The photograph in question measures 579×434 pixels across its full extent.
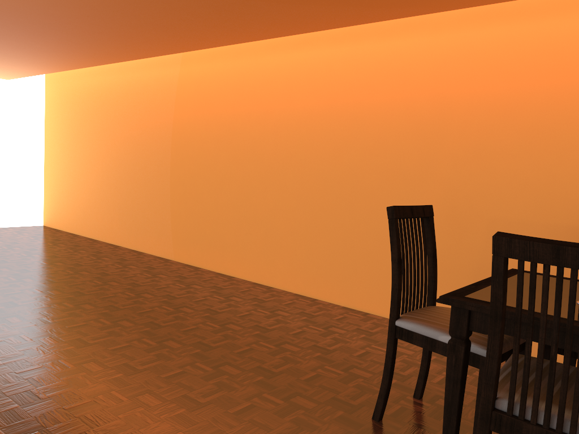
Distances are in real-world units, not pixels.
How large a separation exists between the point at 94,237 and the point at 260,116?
8.88ft

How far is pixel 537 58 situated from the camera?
257 cm

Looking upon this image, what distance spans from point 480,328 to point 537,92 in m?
1.67

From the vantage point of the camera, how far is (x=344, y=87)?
3.32 m

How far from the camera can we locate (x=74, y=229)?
18.9 feet

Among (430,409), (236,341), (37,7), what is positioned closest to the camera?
(430,409)

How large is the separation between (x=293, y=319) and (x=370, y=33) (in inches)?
73.3

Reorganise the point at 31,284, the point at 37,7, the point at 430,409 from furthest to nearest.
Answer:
the point at 31,284 → the point at 37,7 → the point at 430,409

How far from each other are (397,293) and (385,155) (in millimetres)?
1519

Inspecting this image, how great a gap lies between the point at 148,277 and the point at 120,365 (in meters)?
1.73

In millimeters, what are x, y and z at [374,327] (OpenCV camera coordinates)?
(505, 656, 2977)

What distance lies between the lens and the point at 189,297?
11.1 ft

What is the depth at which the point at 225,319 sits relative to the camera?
295cm

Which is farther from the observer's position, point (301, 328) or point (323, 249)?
point (323, 249)

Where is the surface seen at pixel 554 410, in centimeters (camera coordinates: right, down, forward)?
(59, 43, 112)

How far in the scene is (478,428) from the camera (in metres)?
1.20

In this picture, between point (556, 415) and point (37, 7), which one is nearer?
point (556, 415)

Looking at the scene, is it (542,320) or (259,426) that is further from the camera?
(259,426)

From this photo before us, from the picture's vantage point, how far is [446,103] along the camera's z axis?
114 inches

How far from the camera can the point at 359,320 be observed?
10.2 ft

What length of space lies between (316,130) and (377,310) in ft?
4.24

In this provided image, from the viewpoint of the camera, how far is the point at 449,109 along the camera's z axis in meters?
2.87

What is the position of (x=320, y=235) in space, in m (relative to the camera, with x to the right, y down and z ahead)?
(0.22, 0.13, 3.50)
